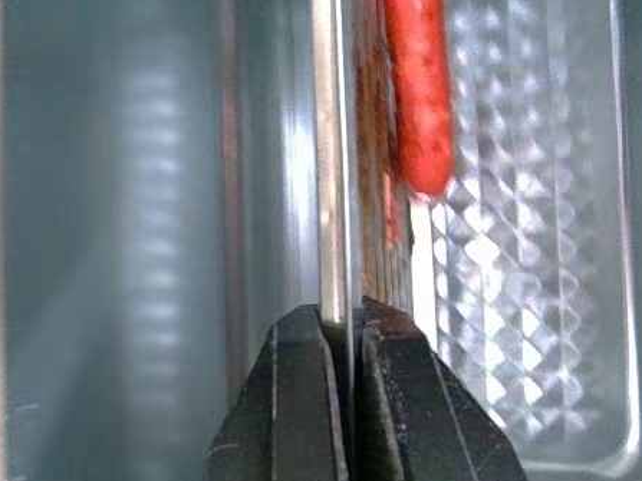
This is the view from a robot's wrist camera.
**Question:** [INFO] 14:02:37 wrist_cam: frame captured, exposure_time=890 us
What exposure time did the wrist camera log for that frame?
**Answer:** The logged exposure time was 890 us.

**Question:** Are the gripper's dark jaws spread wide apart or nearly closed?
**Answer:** Nearly closed

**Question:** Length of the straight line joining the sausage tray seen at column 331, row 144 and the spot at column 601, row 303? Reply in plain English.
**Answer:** The distance is about 0.213 m.

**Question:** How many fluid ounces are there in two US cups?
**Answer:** Two US cups hold 16 US fluid ounces.

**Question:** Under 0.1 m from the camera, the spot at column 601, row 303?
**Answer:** Nope

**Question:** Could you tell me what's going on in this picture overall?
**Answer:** A gripper with dark jaws reaches in from the bottom, lined up with a thin upright strip. To the right, a reddish sausage-shaped item sits near a shiny metal tray with a diamond-patterned base. The left side is a smooth grey surface with a row of soft light reflections.

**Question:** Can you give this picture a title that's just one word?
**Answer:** Sausage

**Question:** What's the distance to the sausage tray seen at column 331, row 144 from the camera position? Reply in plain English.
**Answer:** It's about 0.081 m away.

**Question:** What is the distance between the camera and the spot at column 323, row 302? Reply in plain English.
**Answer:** Estimated at 0.080 m.

